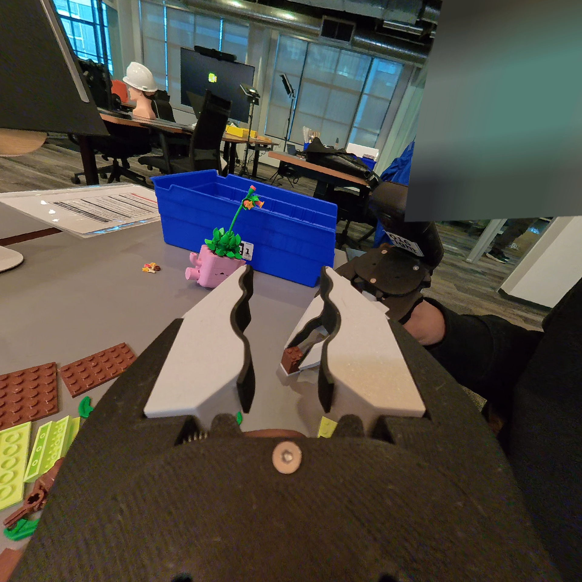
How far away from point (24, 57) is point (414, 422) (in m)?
0.445

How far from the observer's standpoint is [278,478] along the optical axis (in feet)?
0.155

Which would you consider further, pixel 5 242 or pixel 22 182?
pixel 22 182

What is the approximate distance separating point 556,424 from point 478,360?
0.313ft

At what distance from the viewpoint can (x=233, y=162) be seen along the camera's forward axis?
3982mm

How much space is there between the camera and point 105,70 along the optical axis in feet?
5.454

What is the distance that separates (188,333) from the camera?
0.282ft

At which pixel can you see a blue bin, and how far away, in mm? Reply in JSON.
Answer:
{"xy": [252, 226], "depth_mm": 364}

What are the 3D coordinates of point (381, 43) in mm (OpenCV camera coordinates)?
(1665, -4548, 4492)

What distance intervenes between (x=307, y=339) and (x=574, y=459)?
229mm

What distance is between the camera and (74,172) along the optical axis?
2.654 meters

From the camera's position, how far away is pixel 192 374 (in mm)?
72

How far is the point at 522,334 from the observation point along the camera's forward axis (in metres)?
0.308

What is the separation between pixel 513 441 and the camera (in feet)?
0.746

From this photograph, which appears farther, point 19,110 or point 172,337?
point 19,110

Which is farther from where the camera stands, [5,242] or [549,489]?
[5,242]

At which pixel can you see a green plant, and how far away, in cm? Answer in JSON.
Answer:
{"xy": [224, 244], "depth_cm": 30.5}

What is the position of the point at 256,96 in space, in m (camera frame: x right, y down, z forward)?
(-0.452, -2.528, 3.180)

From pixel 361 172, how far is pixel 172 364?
1606 mm
